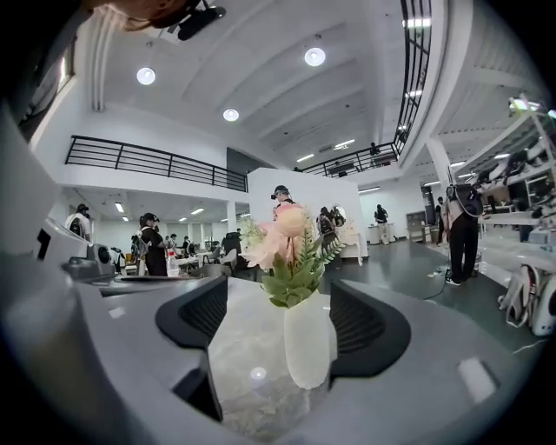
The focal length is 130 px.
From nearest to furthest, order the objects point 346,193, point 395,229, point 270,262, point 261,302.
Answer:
point 270,262 < point 261,302 < point 346,193 < point 395,229

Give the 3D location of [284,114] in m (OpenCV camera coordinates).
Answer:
(0.323, -4.581, 4.945)

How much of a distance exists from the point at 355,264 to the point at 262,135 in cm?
684.5

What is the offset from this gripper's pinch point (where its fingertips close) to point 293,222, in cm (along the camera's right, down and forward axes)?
(2.3, -4.8, 2.8)

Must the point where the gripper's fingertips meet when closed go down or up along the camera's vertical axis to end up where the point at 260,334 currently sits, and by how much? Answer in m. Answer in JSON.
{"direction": "down", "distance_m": 0.296}

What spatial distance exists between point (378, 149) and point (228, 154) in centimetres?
614.4

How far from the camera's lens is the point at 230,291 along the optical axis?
2.123ft

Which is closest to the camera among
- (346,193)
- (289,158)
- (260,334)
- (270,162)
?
(260,334)

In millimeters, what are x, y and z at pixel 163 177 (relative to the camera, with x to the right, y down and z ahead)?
(-3168, -1106, 2902)

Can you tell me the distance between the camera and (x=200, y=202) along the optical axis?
15.182 feet

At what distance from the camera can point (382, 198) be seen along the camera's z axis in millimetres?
4358

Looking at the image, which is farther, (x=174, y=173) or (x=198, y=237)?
(x=198, y=237)

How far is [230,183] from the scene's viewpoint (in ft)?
16.213

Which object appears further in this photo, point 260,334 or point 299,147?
point 299,147

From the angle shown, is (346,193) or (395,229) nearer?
(346,193)

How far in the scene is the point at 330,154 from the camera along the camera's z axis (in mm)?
7579

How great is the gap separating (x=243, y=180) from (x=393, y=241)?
659.0 centimetres

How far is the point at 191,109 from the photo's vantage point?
143.08 inches

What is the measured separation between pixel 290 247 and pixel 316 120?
23.666 feet

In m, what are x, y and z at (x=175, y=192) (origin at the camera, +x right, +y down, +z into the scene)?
(-2.901, -0.711, 3.177)

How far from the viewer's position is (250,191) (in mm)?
5186

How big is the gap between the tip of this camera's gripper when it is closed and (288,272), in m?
0.044

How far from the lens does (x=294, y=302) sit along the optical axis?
5.75 inches

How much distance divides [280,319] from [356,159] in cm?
608.0

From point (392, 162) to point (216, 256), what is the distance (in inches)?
262.06

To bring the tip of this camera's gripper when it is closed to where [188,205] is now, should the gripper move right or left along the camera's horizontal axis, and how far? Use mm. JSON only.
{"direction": "left", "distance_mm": 3583}

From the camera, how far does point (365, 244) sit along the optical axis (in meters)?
2.897
